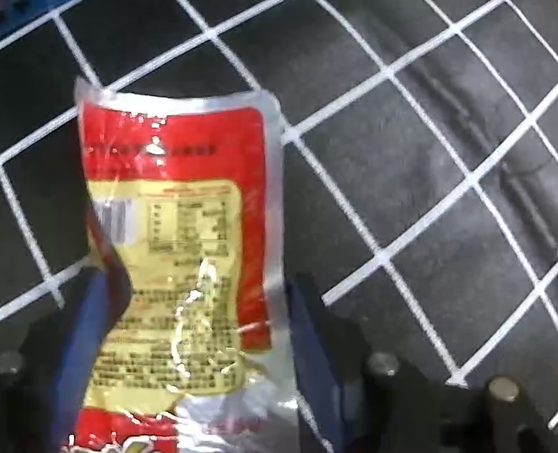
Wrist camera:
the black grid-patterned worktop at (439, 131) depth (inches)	7
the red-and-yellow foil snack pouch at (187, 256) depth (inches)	6
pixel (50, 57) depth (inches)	7
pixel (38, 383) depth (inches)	3
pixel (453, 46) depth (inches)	7
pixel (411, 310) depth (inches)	6
